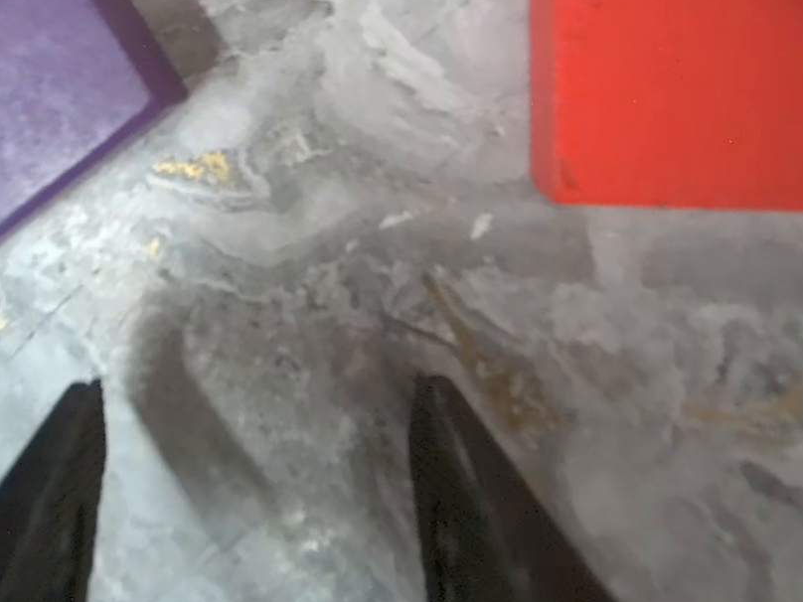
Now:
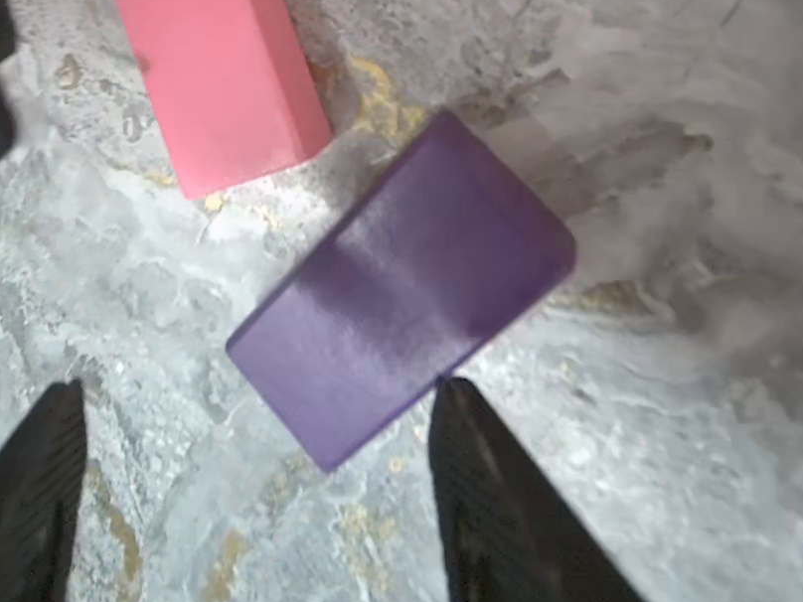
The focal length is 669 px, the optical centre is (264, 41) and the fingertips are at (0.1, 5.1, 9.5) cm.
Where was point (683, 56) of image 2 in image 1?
out of view
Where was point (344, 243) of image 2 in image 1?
out of view
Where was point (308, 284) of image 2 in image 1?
out of view
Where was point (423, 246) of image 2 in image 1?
[11, 63]
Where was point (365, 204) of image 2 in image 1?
out of view
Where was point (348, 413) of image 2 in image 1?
out of view
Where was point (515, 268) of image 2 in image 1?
[106, 101]
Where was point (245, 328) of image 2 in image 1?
out of view
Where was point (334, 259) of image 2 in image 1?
out of view
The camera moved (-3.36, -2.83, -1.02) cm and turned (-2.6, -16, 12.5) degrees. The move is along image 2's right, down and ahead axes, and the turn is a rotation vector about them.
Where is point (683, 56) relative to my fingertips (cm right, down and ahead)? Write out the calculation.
Same point in image 1: out of view, so can't triangulate
Estimated depth ≈ 10.2 cm
Right of the camera = (x − centre x) × depth ÷ focal length = (683 − 264) × 10.2 ÷ 669 = 6.4 cm
Down from the camera = (y − centre y) × depth ÷ focal length = (56 − 41) × 10.2 ÷ 669 = 0.2 cm
From the fingertips = (right, down, depth) − fingertips = (6.4, 0.2, 10.2) − (0.1, 5.1, 9.5) = (6.3, -4.9, 0.7) cm
Between the fingers? no
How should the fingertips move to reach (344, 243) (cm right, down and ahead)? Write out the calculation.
Same point in image 1: out of view, so can't triangulate
Estimated depth ≈ 11.5 cm
Right of the camera ≈ 1.4 cm
Down from the camera ≈ 3.3 cm
From the fingertips = (right, down, depth) − fingertips = (1.4, 3.3, 11.5) − (0.1, 5.1, 9.5) = (1.3, -1.8, 2.0) cm
Between the fingers? no
